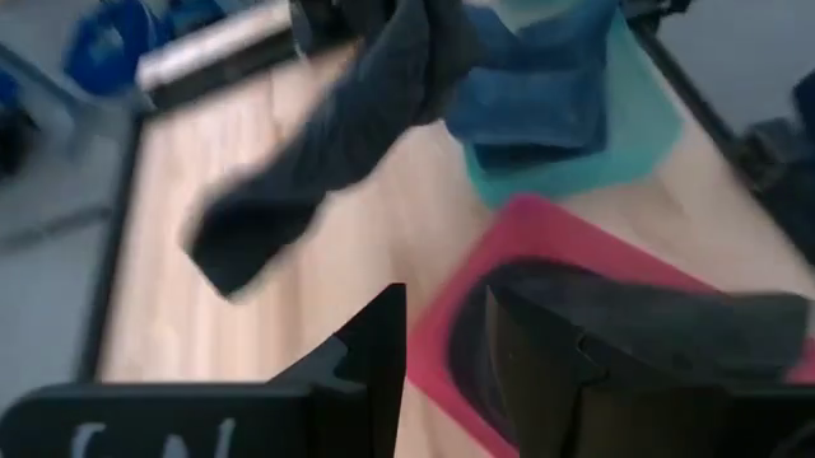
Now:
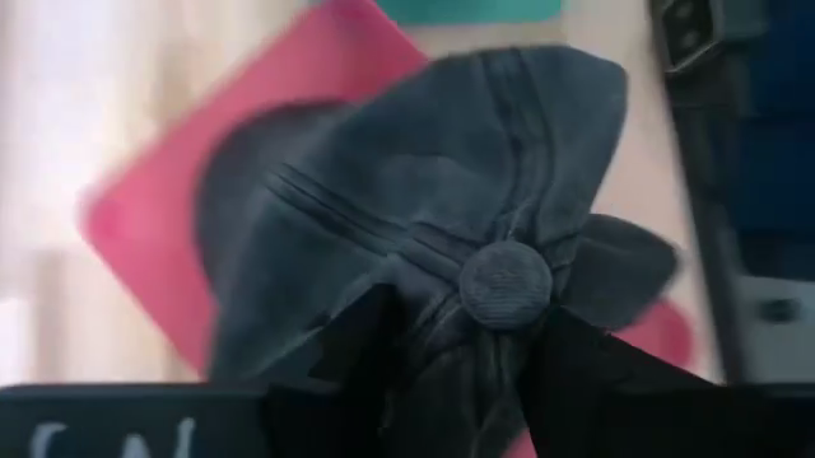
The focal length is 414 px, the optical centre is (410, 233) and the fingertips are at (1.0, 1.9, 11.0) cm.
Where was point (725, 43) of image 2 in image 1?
[790, 166]
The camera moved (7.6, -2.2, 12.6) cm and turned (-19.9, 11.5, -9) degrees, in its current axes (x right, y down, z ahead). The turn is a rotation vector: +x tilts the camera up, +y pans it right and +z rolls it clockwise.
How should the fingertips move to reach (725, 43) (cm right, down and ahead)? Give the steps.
Same point in image 1: (790, 166)
Lens distortion: small, but the shift is too small to rely on once the turn is undone
Depth ≈ 23.3 cm
Right of the camera ≈ 18.0 cm
Down from the camera ≈ -10.8 cm
Offset = (right, down, depth) − fingertips = (18.0, -10.8, 23.3) − (1.0, 1.9, 11.0) = (17.0, -12.7, 12.3) cm
Would the fingertips close on that exact spot? no
